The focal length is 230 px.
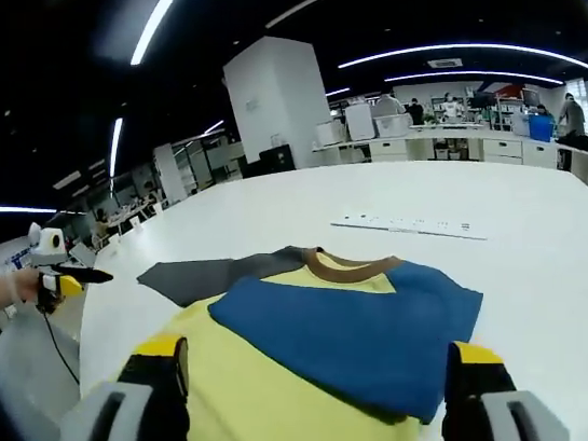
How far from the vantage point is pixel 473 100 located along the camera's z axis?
141.19 inches

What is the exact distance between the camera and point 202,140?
5.601 metres

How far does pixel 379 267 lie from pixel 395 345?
11.3 centimetres

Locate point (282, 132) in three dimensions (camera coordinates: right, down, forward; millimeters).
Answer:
(-160, -1093, 2664)

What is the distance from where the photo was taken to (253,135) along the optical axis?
116.78 inches

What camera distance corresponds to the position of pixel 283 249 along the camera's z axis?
37.5 centimetres

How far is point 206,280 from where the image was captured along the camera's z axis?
14.49 inches

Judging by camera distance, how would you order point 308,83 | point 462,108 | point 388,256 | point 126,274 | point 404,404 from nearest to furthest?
point 404,404 < point 388,256 < point 126,274 < point 308,83 < point 462,108

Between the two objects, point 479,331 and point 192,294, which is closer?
point 479,331

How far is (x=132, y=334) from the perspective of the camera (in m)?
0.263

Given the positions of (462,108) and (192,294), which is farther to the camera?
(462,108)

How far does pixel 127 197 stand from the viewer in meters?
4.683

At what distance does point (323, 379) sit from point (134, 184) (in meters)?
6.367

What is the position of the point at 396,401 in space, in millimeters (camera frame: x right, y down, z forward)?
(68, 124, 107)

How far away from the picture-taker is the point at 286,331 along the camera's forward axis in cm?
21.1

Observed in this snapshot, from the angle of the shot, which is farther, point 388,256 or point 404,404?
point 388,256

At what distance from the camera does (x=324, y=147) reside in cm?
250.3

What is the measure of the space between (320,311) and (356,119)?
2.350 m

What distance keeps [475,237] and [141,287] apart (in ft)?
2.122

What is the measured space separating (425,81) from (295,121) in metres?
4.482

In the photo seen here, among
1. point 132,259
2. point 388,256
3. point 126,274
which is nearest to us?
point 388,256

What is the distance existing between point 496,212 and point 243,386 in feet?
1.556

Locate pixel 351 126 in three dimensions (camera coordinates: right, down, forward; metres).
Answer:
(0.591, -1.016, 2.240)
